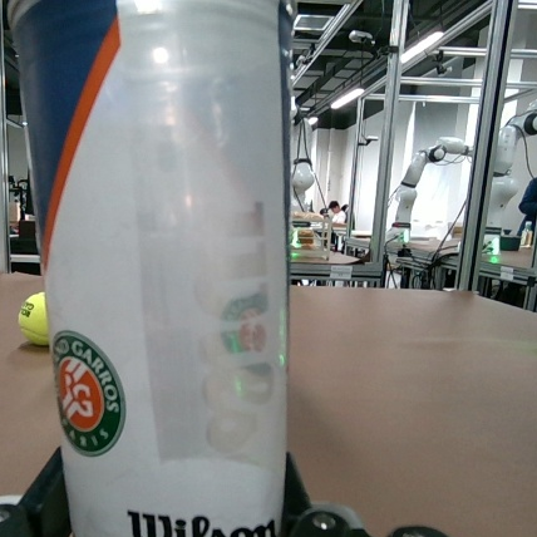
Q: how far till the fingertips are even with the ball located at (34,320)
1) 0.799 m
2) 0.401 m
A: 2) 0.401 m
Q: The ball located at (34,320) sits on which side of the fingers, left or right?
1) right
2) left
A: 2) left
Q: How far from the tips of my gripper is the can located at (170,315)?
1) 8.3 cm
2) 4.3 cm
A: 1) 8.3 cm
